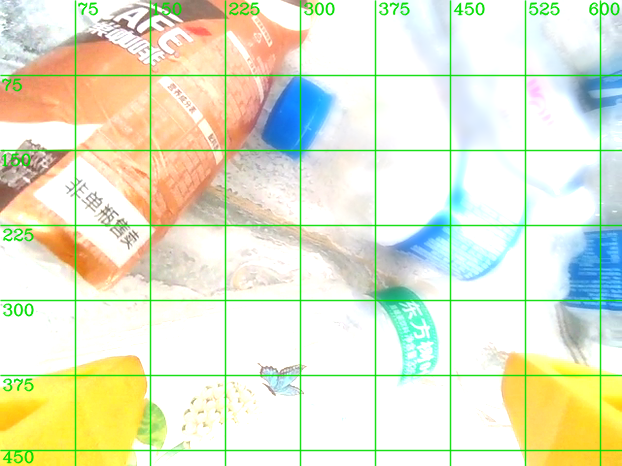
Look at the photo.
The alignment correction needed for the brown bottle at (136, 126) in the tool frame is 4.9cm left and 5.4cm up.
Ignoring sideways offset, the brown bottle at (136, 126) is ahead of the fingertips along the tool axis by 3.4cm.
